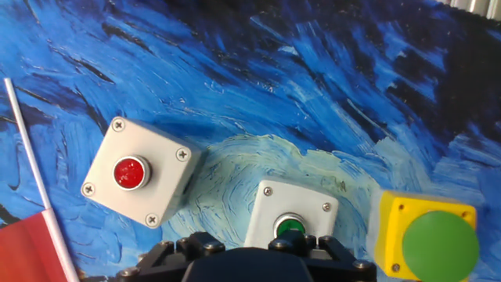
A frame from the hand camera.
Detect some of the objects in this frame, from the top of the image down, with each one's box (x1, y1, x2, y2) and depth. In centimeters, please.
1. white box with red button: [81, 117, 201, 228], 28.6 cm
2. yellow box with green button: [373, 190, 479, 282], 28.5 cm
3. red flag: [0, 209, 69, 282], 38.0 cm

